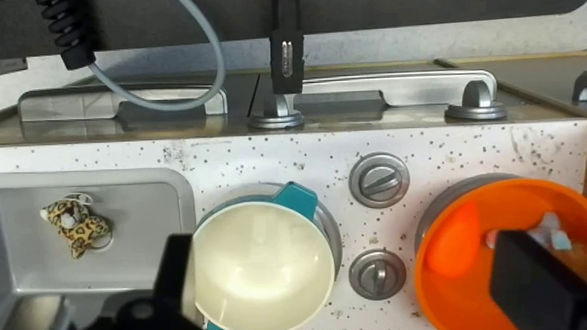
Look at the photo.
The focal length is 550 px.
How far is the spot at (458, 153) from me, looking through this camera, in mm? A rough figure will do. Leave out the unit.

503

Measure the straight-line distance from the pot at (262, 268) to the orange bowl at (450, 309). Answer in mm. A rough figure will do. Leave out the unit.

165

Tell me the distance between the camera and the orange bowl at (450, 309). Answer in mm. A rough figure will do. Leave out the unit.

479

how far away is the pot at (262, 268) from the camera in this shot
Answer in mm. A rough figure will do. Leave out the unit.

498

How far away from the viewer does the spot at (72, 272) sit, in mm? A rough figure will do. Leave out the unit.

630

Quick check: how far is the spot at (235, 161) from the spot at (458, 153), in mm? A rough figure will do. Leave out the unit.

200

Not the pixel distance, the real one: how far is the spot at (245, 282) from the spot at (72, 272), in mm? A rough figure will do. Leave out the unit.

254

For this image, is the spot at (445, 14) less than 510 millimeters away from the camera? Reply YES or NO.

YES

